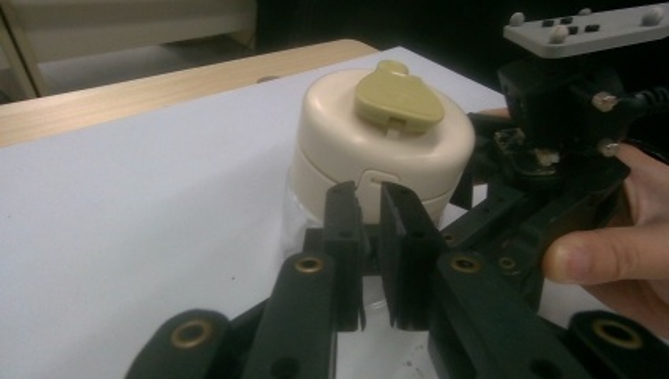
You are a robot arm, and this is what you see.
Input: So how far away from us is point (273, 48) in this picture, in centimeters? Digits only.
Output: 140.6
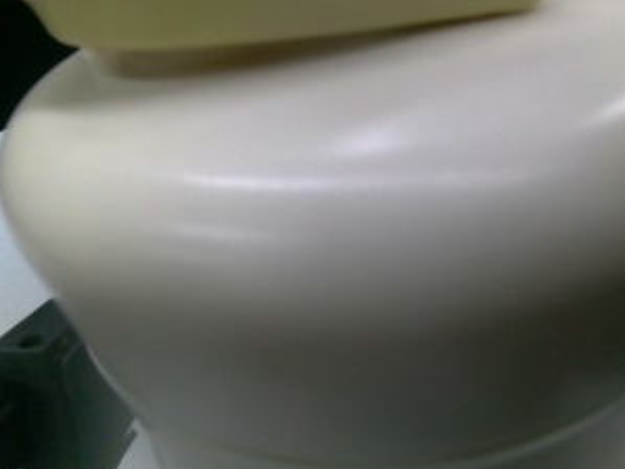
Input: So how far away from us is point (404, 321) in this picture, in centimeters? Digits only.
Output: 5.0
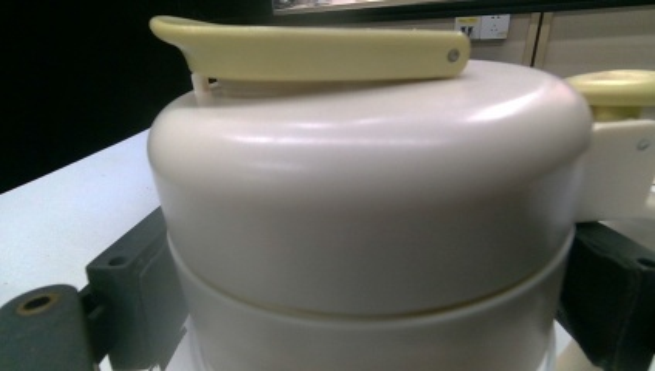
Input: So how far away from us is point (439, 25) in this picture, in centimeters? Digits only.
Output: 119.4
